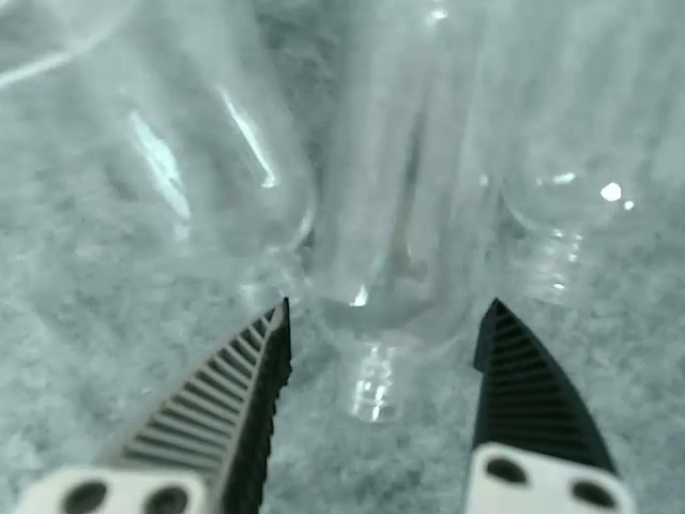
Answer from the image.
Of the pair the spot at (x=176, y=438) and the spot at (x=329, y=460), the one farther out is the spot at (x=329, y=460).
The z-distance from the camera to the spot at (x=623, y=387) is 13.8 cm.
The picture puts the spot at (x=336, y=484) at a depth of 15.0 cm.
The spot at (x=89, y=429) has a depth from the camera of 14.7 cm.
As far as I can tell, the spot at (x=594, y=402) is 13.9 cm from the camera.
The range from the camera to the spot at (x=373, y=474) is 14.9 cm.
